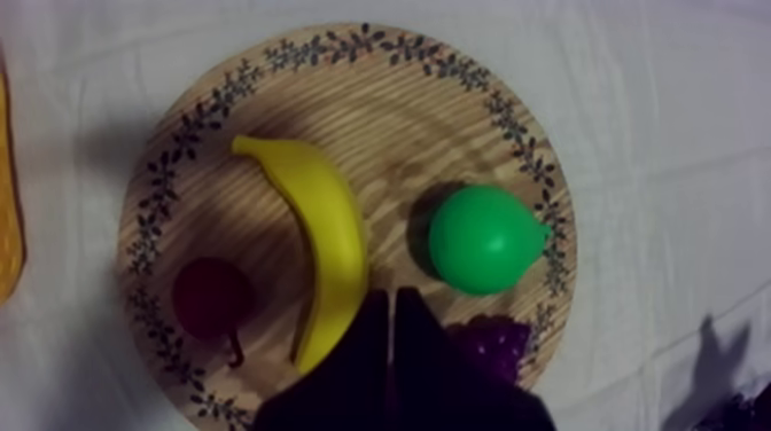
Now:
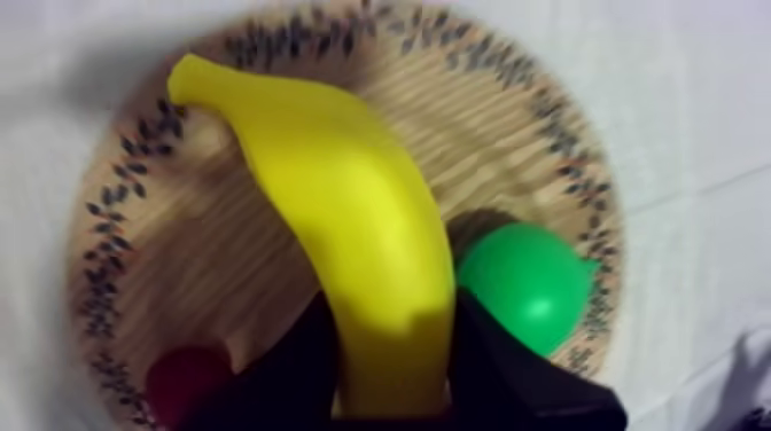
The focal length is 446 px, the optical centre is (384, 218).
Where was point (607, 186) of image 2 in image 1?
[553, 167]
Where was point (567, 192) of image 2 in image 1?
[520, 170]
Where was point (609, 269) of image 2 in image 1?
[563, 236]
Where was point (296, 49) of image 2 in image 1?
[315, 59]
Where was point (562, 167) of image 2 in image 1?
[515, 151]
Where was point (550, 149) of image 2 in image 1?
[504, 137]
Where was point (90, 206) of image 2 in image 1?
[149, 165]
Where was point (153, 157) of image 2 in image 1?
[204, 130]
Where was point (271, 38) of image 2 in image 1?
[296, 49]
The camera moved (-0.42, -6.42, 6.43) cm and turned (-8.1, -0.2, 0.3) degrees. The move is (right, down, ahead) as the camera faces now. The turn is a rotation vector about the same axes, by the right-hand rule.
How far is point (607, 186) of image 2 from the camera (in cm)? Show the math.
Match in image 1: (553, 167)
Lens distortion: too large to triangulate
Depth by eye ≈ 24.0 cm
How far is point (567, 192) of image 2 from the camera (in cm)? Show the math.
Match in image 1: (520, 170)
Lens distortion: too large to triangulate
Depth by eye ≈ 23.8 cm
